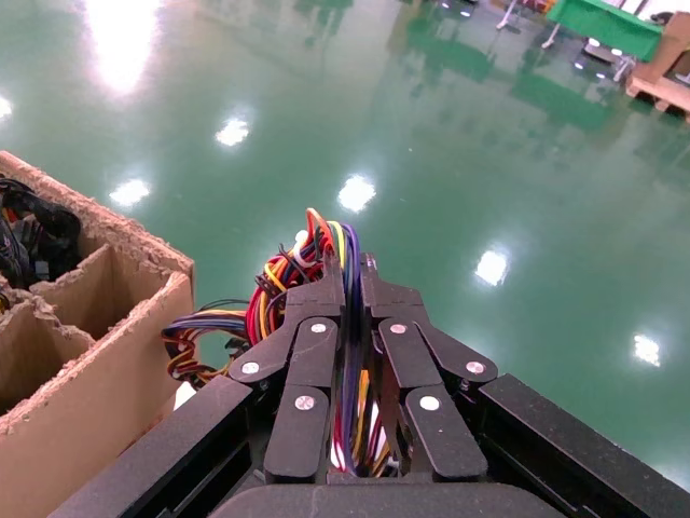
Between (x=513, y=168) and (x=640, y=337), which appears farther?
(x=513, y=168)

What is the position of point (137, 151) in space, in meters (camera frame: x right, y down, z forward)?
(-0.990, -0.511, 2.181)

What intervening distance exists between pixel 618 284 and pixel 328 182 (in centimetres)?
161.4

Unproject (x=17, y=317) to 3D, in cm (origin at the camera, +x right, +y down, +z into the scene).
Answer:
(-27.1, 4.9, 37.1)

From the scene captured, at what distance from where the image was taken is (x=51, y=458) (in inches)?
13.32

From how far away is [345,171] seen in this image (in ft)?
8.43

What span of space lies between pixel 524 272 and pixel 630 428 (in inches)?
31.86

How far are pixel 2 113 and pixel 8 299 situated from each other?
226.8 cm

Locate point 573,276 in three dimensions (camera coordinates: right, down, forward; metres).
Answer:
(1.164, 0.092, 2.476)

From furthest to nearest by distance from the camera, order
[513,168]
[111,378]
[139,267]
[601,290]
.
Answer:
[513,168], [601,290], [139,267], [111,378]

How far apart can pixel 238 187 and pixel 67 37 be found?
63.83 inches

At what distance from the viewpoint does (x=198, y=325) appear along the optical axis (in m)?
0.39

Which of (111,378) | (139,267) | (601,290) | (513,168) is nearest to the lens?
(111,378)

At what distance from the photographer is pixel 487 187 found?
2880 millimetres

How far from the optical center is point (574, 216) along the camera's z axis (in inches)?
115.50

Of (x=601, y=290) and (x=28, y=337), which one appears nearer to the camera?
(x=28, y=337)

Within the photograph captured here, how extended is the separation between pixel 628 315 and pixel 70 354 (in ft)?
8.42

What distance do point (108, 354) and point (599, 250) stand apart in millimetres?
2875

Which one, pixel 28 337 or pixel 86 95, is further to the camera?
pixel 86 95

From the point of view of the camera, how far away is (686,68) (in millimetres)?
6018

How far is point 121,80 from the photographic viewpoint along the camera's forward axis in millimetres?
2568

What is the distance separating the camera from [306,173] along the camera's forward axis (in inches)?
96.30

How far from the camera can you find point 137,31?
119.40 inches
